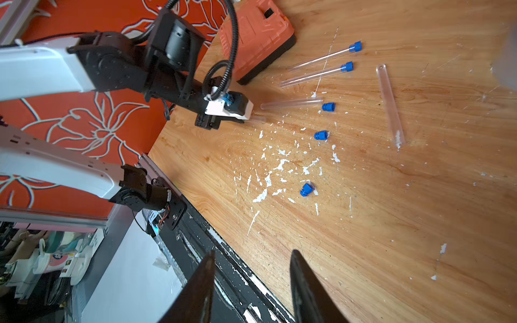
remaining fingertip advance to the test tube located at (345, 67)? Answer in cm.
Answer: 33
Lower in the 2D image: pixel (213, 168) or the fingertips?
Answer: the fingertips
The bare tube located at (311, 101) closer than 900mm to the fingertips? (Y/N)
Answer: Y
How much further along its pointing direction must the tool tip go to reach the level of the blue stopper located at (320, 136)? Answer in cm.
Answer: 25
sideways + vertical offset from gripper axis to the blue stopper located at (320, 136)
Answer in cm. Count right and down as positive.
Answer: 12, 3
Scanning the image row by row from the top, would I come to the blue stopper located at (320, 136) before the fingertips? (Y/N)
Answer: Y
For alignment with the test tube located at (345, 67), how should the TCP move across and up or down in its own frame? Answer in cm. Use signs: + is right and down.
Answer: 18, -8
